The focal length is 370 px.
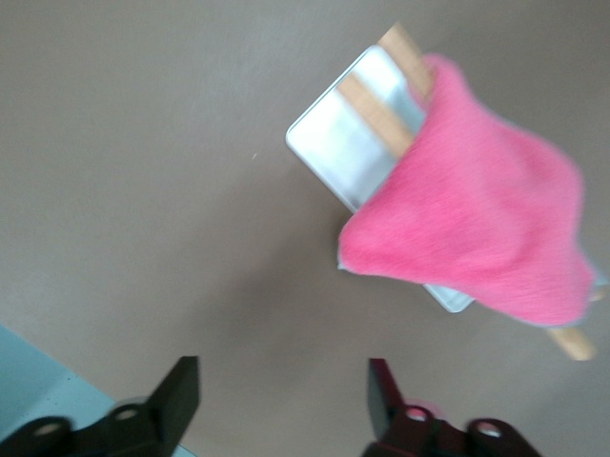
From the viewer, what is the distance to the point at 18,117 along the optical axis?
0.280 meters

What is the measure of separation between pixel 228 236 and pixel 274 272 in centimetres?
5.3

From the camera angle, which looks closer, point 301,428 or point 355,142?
point 355,142

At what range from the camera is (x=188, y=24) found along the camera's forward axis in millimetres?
281

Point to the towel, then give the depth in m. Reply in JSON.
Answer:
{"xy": [486, 229], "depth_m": 0.206}

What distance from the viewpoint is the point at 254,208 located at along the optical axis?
1.043ft

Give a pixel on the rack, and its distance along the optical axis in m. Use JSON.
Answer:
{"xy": [343, 143], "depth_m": 0.312}

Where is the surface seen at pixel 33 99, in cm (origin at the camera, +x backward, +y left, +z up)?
(-27.8, 20.8, 10.1)

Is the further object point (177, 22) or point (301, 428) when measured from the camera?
point (301, 428)

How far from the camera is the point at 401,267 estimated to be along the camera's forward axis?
230 millimetres

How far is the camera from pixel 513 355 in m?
0.388

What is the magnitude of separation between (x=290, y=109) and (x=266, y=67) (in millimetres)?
38

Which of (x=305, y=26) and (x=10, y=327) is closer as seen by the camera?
(x=305, y=26)

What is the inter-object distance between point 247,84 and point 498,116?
0.220 meters

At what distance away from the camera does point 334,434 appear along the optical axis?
1.249 ft

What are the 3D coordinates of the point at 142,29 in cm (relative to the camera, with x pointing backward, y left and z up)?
(-27.7, 12.5, 15.5)

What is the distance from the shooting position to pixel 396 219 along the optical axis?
0.221m

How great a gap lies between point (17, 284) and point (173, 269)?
12.8cm

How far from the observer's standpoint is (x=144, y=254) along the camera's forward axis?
315 mm
